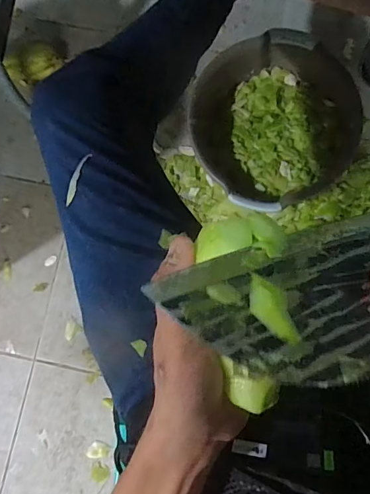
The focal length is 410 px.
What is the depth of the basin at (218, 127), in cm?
87.4
